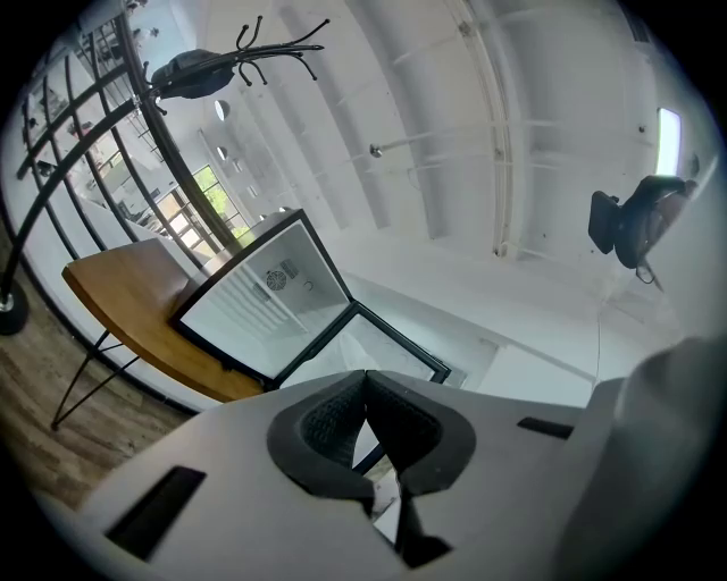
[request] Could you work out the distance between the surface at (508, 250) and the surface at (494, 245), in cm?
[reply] 23.9 cm
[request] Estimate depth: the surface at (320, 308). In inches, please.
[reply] 30.3 in
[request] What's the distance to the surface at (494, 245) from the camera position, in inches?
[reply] 95.9 in
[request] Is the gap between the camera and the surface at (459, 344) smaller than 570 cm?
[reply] yes
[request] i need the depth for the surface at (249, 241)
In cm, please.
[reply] 48.6 cm
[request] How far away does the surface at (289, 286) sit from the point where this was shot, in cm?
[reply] 77.1 cm
